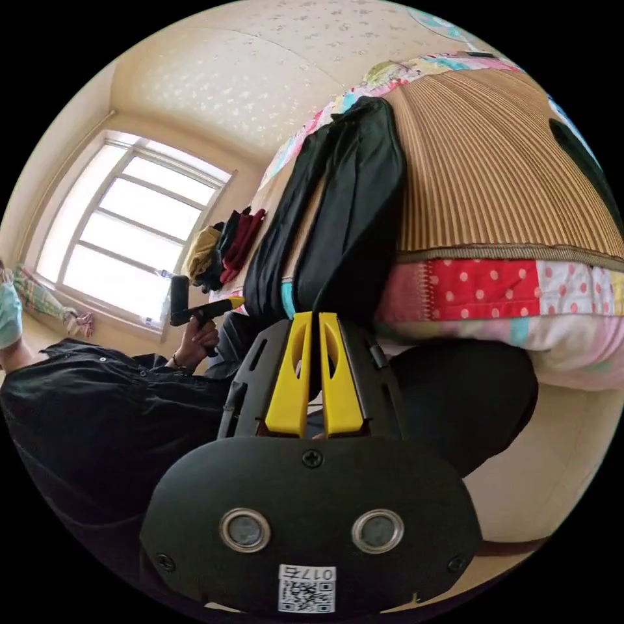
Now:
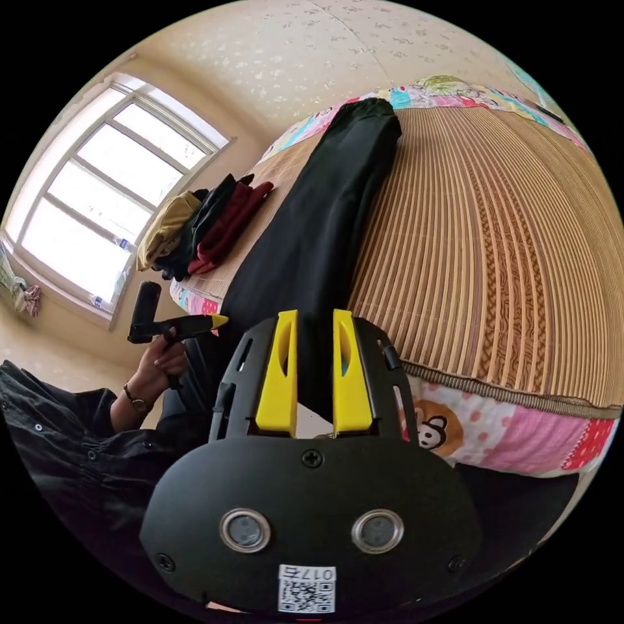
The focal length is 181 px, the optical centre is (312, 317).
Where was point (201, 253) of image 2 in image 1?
[226, 264]
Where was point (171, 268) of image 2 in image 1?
[207, 283]
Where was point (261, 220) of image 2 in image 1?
[260, 236]
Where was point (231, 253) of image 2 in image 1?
[246, 261]
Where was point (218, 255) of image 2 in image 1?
[238, 264]
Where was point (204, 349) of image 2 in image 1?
[236, 327]
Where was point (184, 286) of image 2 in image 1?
[219, 293]
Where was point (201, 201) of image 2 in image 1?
[220, 231]
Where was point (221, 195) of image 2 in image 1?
[232, 225]
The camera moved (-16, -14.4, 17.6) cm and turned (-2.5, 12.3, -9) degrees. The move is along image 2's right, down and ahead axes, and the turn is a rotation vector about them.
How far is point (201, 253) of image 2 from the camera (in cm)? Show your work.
Same point in image 1: (226, 264)
Lens distortion: too large to triangulate
Depth ≈ 41.8 cm
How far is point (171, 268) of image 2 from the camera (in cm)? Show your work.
Same point in image 1: (207, 283)
Lens distortion: too large to triangulate
Depth ≈ 58.6 cm
